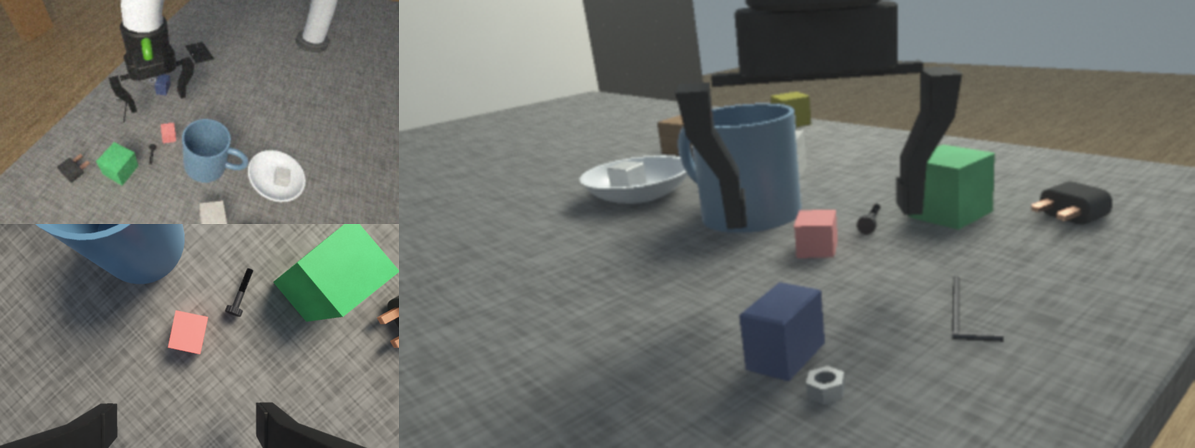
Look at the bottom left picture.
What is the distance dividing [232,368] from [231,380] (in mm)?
11

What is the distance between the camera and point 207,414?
0.17 meters

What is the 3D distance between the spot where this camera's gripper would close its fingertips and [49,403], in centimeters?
13.7

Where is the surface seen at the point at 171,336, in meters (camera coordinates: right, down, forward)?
(-0.021, 0.001, 0.150)

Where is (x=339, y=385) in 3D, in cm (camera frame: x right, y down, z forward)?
(12.1, 4.3, 16.9)

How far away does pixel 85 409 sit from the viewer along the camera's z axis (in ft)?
0.58

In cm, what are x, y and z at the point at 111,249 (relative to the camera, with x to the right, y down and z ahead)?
(-4.8, -4.7, 10.6)

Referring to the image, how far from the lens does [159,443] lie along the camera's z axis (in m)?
0.17

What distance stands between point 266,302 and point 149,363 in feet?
0.38

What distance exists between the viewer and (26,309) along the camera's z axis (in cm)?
17.7

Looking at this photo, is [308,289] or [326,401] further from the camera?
[326,401]

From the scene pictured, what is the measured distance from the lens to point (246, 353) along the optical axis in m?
0.17

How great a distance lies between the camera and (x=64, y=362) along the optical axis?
0.18m

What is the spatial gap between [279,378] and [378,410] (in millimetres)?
89

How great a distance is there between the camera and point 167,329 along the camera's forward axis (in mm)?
173

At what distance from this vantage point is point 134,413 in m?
0.17

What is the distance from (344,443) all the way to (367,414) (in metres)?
0.13

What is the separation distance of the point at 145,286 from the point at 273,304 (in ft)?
0.38

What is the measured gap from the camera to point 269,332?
170mm

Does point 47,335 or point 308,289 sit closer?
point 308,289

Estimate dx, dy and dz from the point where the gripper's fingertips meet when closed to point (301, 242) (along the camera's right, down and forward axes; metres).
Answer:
(0.097, -0.136, 0.042)

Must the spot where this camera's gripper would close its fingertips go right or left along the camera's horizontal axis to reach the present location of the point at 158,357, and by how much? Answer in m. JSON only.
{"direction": "left", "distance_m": 0.029}

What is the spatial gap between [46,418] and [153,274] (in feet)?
0.54
